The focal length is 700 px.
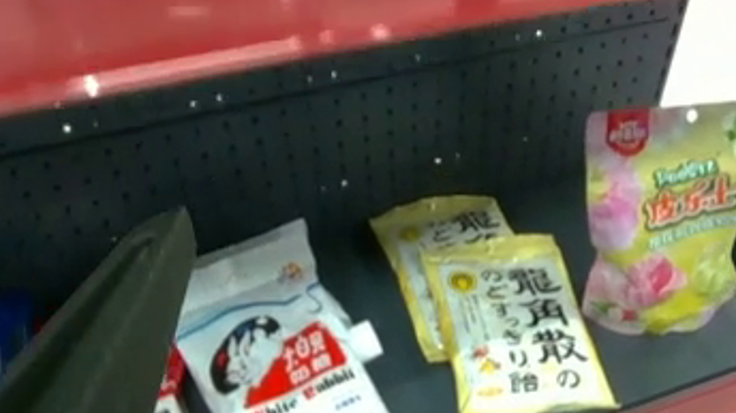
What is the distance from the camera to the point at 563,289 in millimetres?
620

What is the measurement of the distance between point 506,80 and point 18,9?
52.9 centimetres

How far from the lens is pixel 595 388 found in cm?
55.5

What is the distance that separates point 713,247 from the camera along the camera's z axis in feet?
1.852

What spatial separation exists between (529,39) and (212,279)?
14.31 inches

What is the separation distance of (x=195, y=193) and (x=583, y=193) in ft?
1.319

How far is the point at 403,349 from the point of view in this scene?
603mm

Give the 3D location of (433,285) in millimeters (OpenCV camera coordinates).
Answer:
(59, 72, 626)

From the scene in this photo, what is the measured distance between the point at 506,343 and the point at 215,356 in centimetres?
23.7

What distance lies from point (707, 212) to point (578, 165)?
0.751 feet

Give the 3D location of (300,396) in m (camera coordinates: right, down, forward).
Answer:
(-0.052, 0.148, 0.537)

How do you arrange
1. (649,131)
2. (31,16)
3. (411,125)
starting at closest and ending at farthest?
(31,16)
(649,131)
(411,125)

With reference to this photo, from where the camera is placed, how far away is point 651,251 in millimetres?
559

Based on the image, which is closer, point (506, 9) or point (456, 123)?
point (506, 9)

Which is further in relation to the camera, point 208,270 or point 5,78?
point 208,270

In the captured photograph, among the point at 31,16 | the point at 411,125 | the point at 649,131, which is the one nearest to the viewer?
the point at 31,16

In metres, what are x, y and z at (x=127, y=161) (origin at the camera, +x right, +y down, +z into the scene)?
(-0.202, -0.036, 0.614)

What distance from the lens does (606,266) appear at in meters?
0.579

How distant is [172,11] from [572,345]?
458mm

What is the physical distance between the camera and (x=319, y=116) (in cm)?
64.6

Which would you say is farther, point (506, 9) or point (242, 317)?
point (242, 317)

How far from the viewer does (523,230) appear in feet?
2.332

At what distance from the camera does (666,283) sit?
572 millimetres
